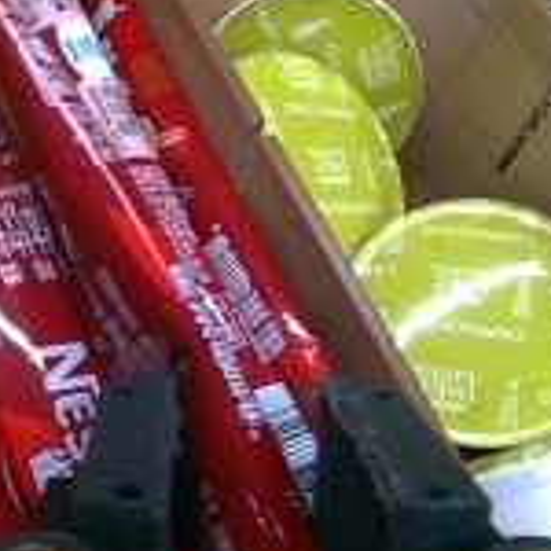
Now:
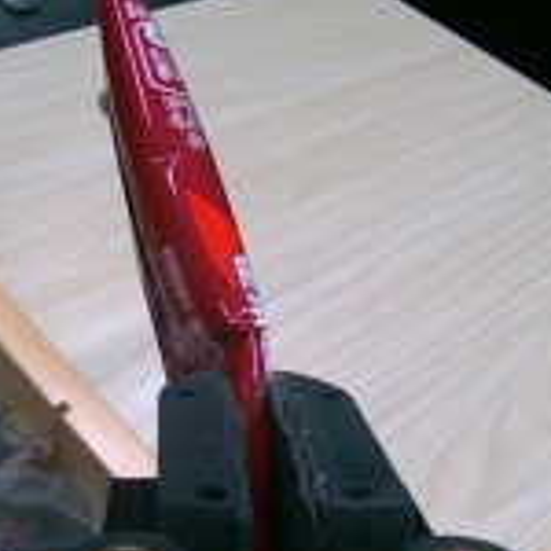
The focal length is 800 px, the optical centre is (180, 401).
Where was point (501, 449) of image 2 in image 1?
out of view
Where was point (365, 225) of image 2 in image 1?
out of view
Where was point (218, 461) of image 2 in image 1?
on the gripper
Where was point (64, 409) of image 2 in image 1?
out of view
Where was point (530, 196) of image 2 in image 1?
out of view
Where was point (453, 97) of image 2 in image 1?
out of view
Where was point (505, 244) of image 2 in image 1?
out of view
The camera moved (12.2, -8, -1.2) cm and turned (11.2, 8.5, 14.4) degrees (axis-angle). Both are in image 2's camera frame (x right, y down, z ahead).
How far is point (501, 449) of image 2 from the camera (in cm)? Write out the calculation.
Same point in image 1: out of view, so can't triangulate
Estimated depth ≈ 32.2 cm
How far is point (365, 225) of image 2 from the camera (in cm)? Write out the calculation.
Same point in image 1: out of view, so can't triangulate
Estimated depth ≈ 40.1 cm
